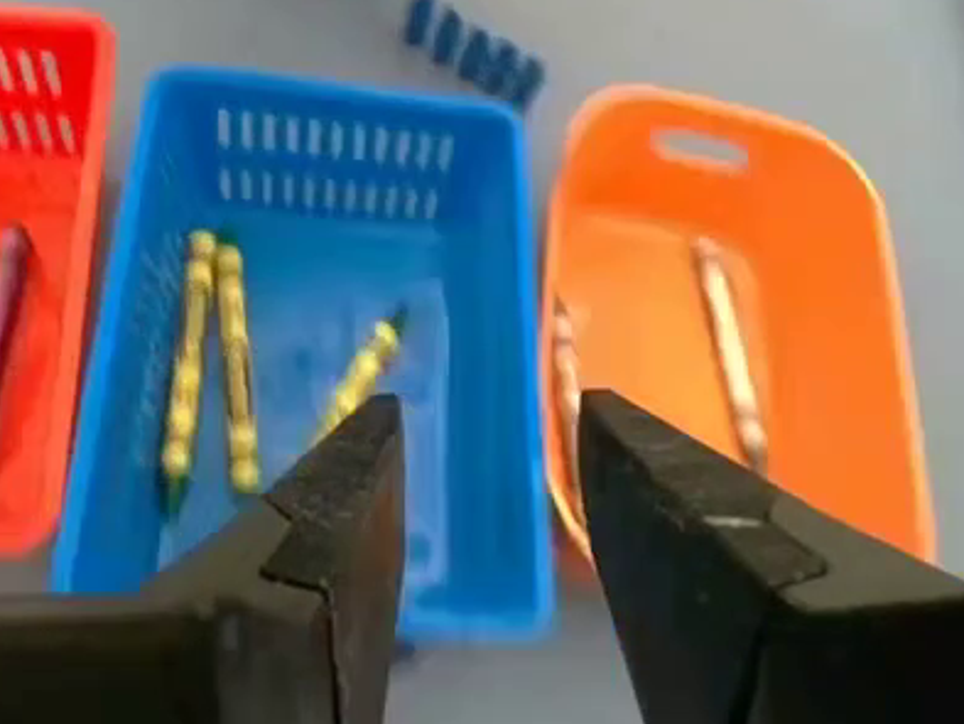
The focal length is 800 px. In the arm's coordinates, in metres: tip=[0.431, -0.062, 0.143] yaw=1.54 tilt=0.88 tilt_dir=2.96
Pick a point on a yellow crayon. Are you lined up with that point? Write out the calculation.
Yellow crayon: at (231, 290)
Going straight down, the gripper lands at: (365, 603)
Gap right in the picture ≈ -0.048 m
Gap up in the picture ≈ 0.092 m
Picture right, in the arm's axes = (cos(yaw), sin(yaw)) = (cos(1.54), sin(1.54)) = (0.031, 1.000)
Picture up, in the arm's axes = (-sin(yaw), cos(yaw)) = (-1.000, 0.031)
Move = gap right × picture right + gap up × picture up = -0.048 × (0.031, 1.000) + 0.092 × (-1.000, 0.031) = (-0.093, -0.045) m
Goal = tip + move = (0.431, -0.062) + (-0.093, -0.045) = (0.338, -0.107) m
Distance to move = √((-0.093)² + (-0.045)²) = 0.103 m
Lined up (within 0.02 m)? 0.103 ≥ 0.02, so no
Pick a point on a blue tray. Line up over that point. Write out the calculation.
Blue tray: at (356, 180)
Going straight down, the gripper lands at: (365, 603)
Gap right in the picture ≈ -0.011 m
Gap up in the picture ≈ 0.130 m
Picture right, in the arm's axes = (cos(yaw), sin(yaw)) = (cos(1.54), sin(1.54)) = (0.031, 1.000)
Picture up, in the arm's axes = (-sin(yaw), cos(yaw)) = (-1.000, 0.031)
Move = gap right × picture right + gap up × picture up = -0.011 × (0.031, 1.000) + 0.130 × (-1.000, 0.031) = (-0.130, -0.007) m
Goal = tip + move = (0.431, -0.062) + (-0.130, -0.007) = (0.301, -0.069) m
Distance to move = √((-0.130)² + (-0.007)²) = 0.130 m
Already lined up (within 0.02 m)? 0.130 ≥ 0.02, so no
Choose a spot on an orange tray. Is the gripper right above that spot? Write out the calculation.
Orange tray: at (766, 192)
Going straight down, the gripper lands at: (365, 603)
Gap right in the picture ≈ 0.132 m
Gap up in the picture ≈ 0.134 m
Picture right, in the arm's axes = (cos(yaw), sin(yaw)) = (cos(1.54), sin(1.54)) = (0.031, 1.000)
Picture up, in the arm's axes = (-sin(yaw), cos(yaw)) = (-1.000, 0.031)
Move = gap right × picture right + gap up × picture up = 0.132 × (0.031, 1.000) + 0.134 × (-1.000, 0.031) = (-0.130, 0.136) m
Goal = tip + move = (0.431, -0.062) + (-0.130, 0.136) = (0.301, 0.074) m
Distance to move = √((-0.130)² + 0.136²) = 0.188 m
Lined up (within 0.02 m)? 0.188 ≥ 0.02, so no
